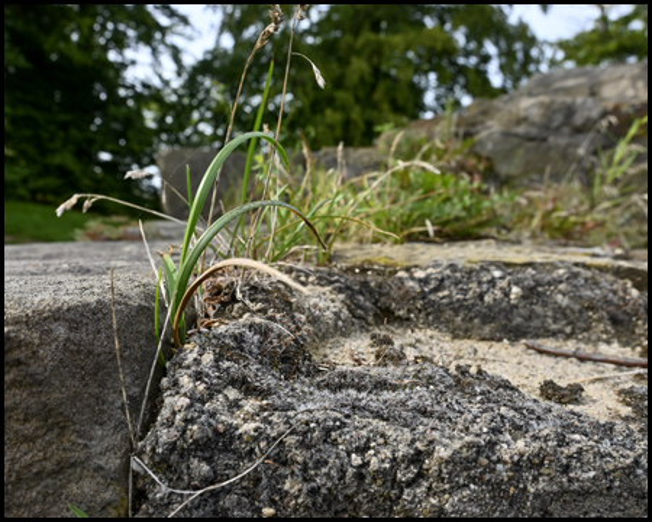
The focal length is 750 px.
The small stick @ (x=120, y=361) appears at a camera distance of 0.553 metres.
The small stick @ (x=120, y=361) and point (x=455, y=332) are 0.305 metres apart.
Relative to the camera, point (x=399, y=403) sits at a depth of 0.566 metres.
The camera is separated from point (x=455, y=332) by 0.694 metres.
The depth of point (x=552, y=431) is 0.559 metres.
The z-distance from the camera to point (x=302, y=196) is 0.822 metres.
